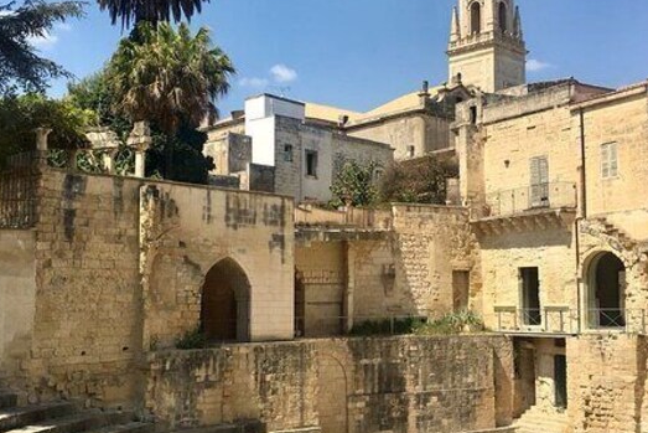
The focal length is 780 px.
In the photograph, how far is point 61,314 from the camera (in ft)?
52.0

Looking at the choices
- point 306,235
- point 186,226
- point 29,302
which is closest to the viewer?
point 29,302

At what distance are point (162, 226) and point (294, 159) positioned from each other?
15.5 meters

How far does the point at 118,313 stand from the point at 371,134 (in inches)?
952

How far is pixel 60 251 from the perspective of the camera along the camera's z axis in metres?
15.9

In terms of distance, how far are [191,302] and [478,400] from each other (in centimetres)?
952

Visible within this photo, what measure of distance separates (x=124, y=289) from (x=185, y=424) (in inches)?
127

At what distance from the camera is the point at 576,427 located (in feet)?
71.8

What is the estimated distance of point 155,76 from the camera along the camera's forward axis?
23136mm

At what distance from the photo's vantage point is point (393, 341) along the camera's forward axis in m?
21.3

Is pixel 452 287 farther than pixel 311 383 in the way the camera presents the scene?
Yes

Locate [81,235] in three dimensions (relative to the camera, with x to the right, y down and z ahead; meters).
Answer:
(-5.02, 0.39, 16.33)

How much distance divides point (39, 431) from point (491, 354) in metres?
14.3

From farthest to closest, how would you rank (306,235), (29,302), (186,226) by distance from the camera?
(306,235), (186,226), (29,302)

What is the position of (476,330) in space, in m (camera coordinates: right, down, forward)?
(4.79, 3.58, 24.40)

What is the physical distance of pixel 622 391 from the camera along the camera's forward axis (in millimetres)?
20910

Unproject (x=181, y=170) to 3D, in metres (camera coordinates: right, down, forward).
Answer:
(-4.47, -1.42, 24.82)

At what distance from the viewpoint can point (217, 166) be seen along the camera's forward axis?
106 ft

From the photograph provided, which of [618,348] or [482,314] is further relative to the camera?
[482,314]

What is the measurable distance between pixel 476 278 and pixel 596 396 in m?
5.97

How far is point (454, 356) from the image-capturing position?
22.4m

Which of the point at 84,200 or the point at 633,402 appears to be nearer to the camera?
the point at 84,200

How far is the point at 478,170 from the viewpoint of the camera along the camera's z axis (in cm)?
2703
